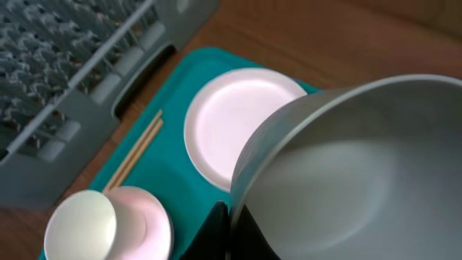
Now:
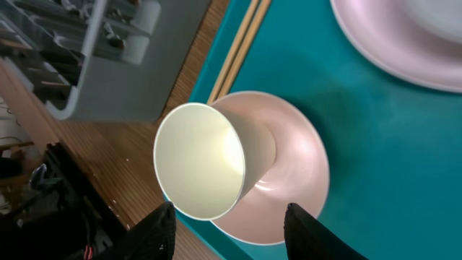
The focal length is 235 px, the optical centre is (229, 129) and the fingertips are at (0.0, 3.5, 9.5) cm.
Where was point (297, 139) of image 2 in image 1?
[161, 225]
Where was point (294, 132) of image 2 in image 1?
[160, 220]
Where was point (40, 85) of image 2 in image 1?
out of view
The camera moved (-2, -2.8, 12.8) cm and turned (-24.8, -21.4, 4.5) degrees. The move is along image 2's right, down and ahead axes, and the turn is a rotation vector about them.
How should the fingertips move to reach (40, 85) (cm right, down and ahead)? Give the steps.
Match in image 1: out of view, so can't triangulate
Estimated depth ≈ 23.4 cm
Right of the camera ≈ -19.0 cm
Down from the camera ≈ -4.4 cm
Offset = (right, down, depth) − fingertips = (-19.0, -4.4, 23.4) − (0.0, 3.5, 9.5) = (-19.0, -7.9, 13.9) cm
Between the fingers? no
